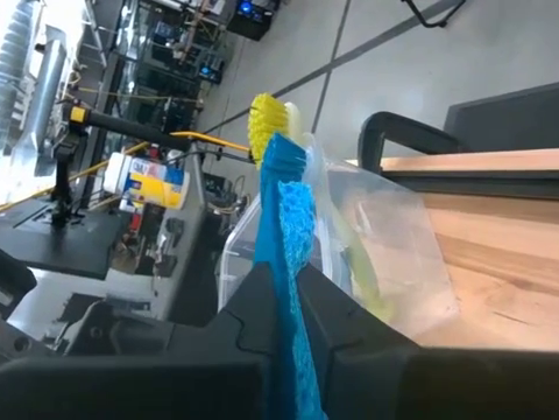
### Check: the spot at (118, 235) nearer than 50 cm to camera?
no

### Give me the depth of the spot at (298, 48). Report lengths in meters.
3.455 m

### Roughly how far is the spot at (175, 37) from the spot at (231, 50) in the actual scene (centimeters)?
94.6 cm

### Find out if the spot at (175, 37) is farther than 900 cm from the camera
no

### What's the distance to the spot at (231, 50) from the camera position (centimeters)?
586.3 cm

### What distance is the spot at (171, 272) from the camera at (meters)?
0.908 m

